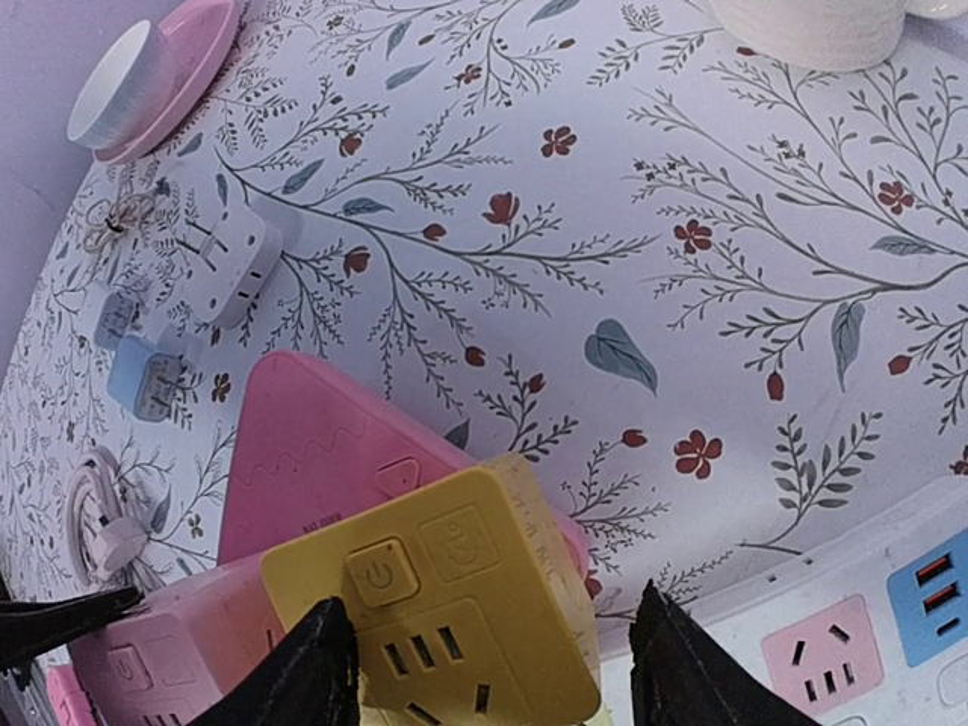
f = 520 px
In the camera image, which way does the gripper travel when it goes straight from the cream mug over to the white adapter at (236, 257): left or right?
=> left
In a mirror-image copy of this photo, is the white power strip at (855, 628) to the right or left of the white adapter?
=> left
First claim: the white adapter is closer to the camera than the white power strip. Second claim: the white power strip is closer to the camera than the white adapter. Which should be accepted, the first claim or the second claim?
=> the second claim
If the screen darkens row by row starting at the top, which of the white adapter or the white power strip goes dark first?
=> the white adapter
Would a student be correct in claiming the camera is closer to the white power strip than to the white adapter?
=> yes
